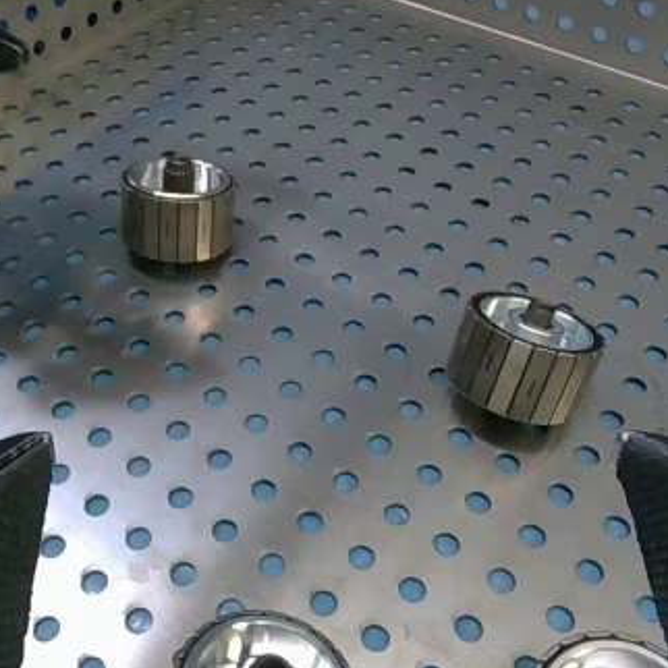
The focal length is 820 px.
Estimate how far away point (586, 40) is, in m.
0.346
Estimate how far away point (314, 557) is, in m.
0.198
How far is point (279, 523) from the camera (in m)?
0.205
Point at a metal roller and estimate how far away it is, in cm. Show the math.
Pixel: (523, 364)
Opposite edges: (457, 336), (588, 380)
Size in pixels = √((588 − 457)² + (380 − 336)²) = 138 px
Real size ≈ 3.5 cm
Distance from the camera = focal length × real size / size in pixels = 820 × 3.5 / 138 = 20.8 cm
